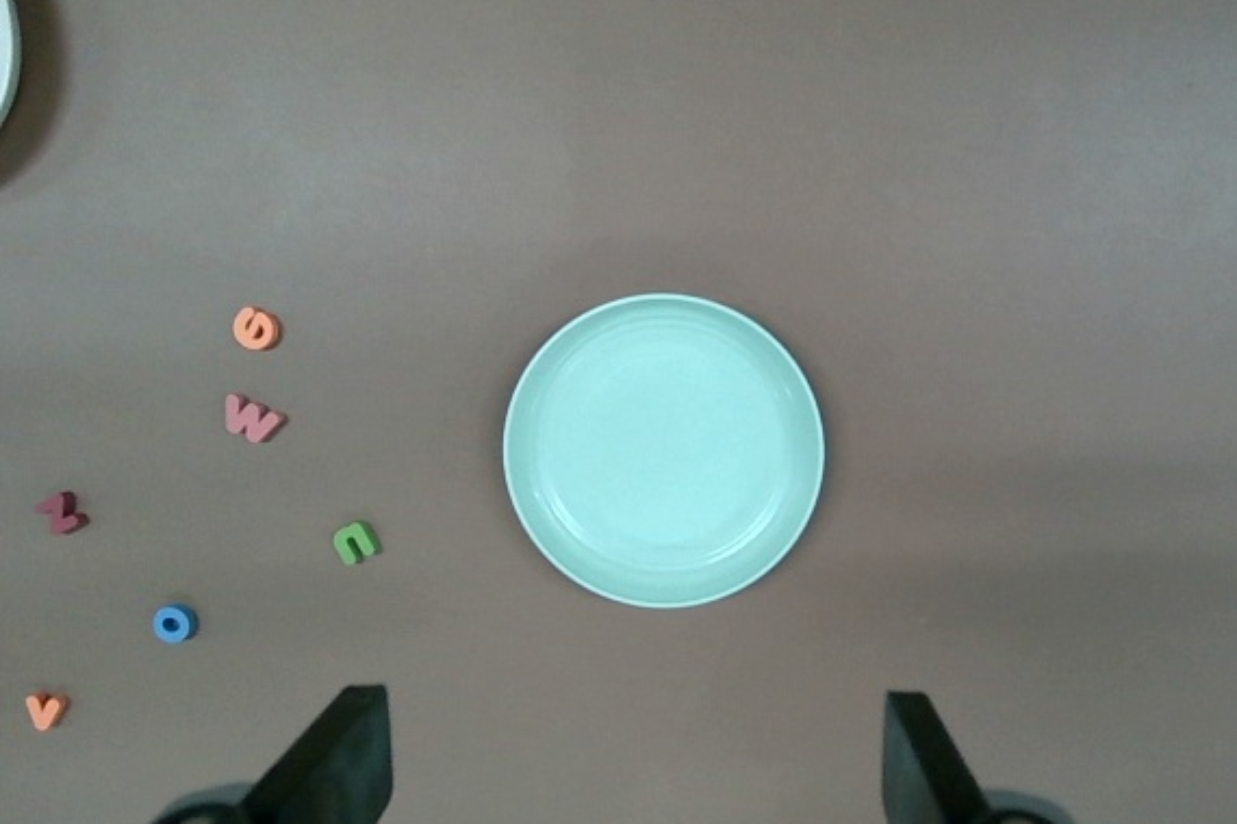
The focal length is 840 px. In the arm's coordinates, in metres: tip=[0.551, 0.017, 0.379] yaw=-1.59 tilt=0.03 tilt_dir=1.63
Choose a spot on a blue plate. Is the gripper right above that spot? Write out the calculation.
Blue plate: pixel (662, 449)
Going straight down, the gripper lands at: (693, 428)
Error right in the image ≈ -0.020 m
Error up in the image ≈ -0.013 m
Image right, in the arm's axes = (cos(yaw), sin(yaw)) = (cos(-1.59), sin(-1.59)) = (-0.019, -1.000)
Image up, in the arm's axes = (-sin(yaw), cos(yaw)) = (1.000, -0.019)
Move = error right × image right + error up × image up = -0.020 × (-0.019, -1.000) + (-0.013) × (1.000, -0.019) = (-0.013, 0.020) m
New position = tip + move = (0.551, 0.017) + (-0.013, 0.020) = (0.538, 0.037) m
Distance to move = √((-0.013)² + 0.020²) = 0.024 m
Lined up (within 0.02 m)? 0.024 ≥ 0.02, so no
